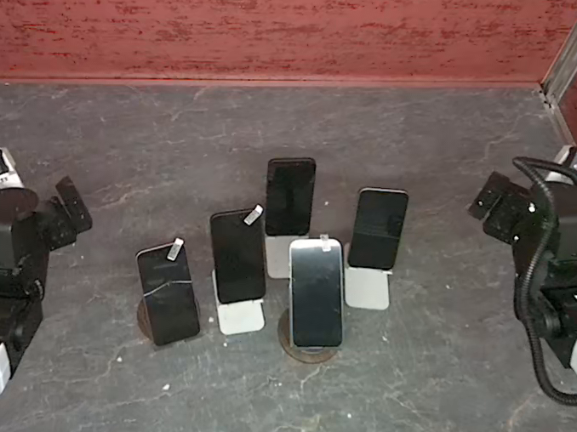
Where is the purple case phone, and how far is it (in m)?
(165, 281), 0.854 m
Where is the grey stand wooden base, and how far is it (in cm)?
(303, 355), 88.7 cm
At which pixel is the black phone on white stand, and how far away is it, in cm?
(242, 228), 84.6 cm
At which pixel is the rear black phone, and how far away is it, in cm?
(290, 184), 109.6 cm
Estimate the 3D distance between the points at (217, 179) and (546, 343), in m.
0.617
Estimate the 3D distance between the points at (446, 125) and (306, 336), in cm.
54.3
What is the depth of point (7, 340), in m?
0.565
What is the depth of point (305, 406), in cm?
84.7
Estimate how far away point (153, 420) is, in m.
0.834
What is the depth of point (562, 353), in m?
0.584
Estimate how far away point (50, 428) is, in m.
0.834
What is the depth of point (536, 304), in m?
0.614
